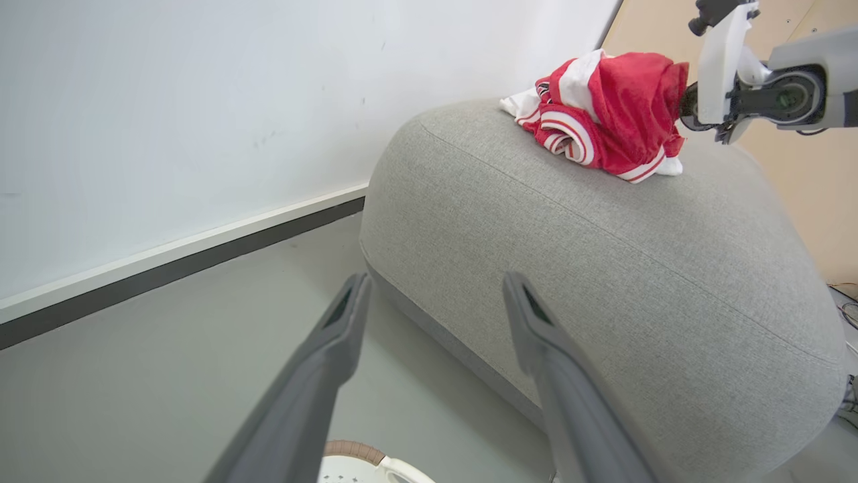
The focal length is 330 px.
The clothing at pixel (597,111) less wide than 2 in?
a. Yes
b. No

b.

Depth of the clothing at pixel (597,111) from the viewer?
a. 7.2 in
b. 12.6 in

b.

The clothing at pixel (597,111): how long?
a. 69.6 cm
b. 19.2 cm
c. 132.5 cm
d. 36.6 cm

b.

